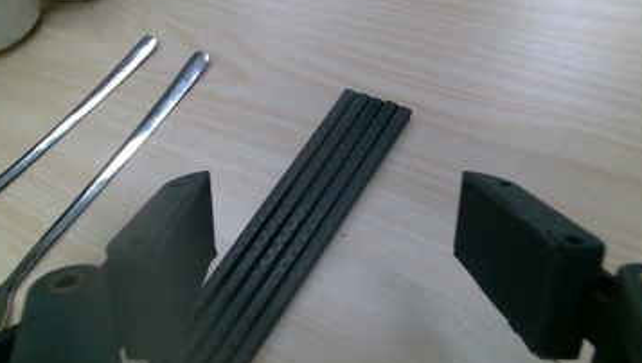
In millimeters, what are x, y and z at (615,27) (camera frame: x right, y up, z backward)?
(145, 76, -196)

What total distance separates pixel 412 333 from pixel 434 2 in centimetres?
17.2

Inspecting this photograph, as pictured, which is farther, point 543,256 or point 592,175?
point 592,175

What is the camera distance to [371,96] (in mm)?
182

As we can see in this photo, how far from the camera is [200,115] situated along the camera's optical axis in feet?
0.592

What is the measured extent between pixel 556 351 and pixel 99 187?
0.545 feet

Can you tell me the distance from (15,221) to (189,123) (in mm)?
83

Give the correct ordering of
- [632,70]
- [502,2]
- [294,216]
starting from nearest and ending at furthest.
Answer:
[294,216] < [632,70] < [502,2]

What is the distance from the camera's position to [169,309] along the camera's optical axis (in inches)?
2.88

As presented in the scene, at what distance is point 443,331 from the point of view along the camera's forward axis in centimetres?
13.0

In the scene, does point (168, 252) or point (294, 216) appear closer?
point (168, 252)

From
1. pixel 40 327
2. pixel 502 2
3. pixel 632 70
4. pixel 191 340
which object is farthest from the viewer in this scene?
pixel 502 2

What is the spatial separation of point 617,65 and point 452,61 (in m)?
0.073

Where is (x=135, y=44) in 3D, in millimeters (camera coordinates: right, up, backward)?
(-103, 76, -209)

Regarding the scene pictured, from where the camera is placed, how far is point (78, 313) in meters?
0.055

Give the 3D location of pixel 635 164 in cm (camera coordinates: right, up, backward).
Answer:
(12.3, 0.7, -15.8)

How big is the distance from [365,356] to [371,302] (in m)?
0.017

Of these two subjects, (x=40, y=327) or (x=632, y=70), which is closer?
(x=40, y=327)

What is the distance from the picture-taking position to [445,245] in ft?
0.475

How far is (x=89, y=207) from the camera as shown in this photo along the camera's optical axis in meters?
0.158

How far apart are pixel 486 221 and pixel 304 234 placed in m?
0.071

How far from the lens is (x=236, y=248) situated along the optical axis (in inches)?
5.67

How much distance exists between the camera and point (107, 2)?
229 millimetres
